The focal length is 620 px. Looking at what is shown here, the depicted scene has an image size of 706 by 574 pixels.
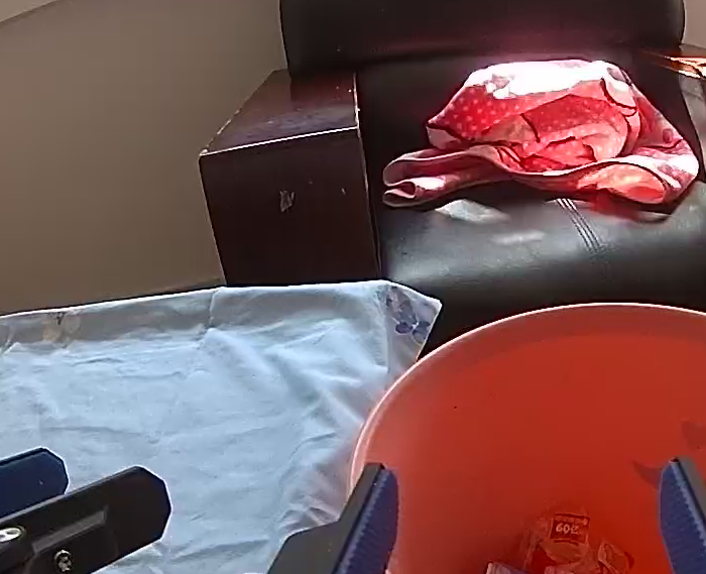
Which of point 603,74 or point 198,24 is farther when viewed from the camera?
point 198,24

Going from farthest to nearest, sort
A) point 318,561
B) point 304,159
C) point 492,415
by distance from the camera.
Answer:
point 304,159 → point 492,415 → point 318,561

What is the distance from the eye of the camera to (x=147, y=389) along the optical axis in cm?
39.8

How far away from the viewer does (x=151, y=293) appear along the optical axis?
150.3 cm

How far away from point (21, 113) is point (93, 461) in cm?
120.2

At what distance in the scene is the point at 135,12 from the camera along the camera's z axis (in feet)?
3.887

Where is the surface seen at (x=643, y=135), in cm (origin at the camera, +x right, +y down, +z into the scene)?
(47.8, -26.3, 94.5)

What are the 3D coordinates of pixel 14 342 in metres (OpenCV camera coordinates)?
(-0.302, 0.043, 0.486)

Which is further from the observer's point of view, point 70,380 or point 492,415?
point 70,380

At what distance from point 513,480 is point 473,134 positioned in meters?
0.674

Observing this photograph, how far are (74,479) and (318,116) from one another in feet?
1.752

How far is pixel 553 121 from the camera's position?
2.971 feet

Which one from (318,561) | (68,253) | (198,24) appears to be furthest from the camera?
(68,253)

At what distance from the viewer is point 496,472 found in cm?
32.6

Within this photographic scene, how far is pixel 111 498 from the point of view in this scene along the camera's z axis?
0.443ft

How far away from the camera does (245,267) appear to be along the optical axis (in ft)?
2.315

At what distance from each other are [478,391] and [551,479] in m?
0.085

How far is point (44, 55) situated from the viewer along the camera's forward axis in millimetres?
1198

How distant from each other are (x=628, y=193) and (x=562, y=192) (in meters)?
0.099

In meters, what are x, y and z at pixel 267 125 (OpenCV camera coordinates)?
(-0.109, -0.192, 0.735)

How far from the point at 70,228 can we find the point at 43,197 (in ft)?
0.333

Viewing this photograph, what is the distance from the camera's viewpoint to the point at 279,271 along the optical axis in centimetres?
70.7
